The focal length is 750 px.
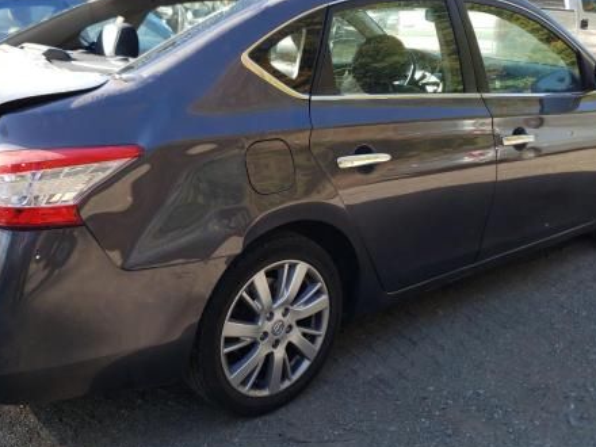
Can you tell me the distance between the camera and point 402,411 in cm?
290

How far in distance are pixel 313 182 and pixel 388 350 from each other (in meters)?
1.04

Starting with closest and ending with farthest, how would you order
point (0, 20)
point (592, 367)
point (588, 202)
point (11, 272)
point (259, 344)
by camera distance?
1. point (11, 272)
2. point (259, 344)
3. point (592, 367)
4. point (588, 202)
5. point (0, 20)

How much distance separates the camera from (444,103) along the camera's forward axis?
321 cm

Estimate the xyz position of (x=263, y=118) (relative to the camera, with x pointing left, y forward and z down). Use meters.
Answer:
(0.12, 2.54, -0.36)

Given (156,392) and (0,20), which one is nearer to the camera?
(156,392)

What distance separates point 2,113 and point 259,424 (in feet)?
4.70

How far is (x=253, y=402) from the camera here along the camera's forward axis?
9.10ft

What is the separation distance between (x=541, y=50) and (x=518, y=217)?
904mm

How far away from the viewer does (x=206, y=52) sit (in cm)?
249

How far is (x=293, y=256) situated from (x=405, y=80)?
0.96 metres

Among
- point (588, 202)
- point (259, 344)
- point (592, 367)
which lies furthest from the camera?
point (588, 202)

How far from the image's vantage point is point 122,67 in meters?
2.53

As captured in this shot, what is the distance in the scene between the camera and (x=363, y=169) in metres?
2.86

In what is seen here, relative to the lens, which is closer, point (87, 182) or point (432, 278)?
point (87, 182)

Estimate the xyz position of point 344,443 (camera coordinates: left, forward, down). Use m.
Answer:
(-0.16, 2.69, 0.78)

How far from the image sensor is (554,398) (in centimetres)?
302

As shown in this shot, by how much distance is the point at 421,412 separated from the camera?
9.49 ft

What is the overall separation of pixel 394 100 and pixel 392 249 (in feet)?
1.99

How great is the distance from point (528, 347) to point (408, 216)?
89 centimetres

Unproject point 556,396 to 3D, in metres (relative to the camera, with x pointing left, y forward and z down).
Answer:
(-1.03, 3.04, 0.69)

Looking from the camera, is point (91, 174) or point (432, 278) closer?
point (91, 174)

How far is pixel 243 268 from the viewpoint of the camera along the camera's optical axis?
257 centimetres
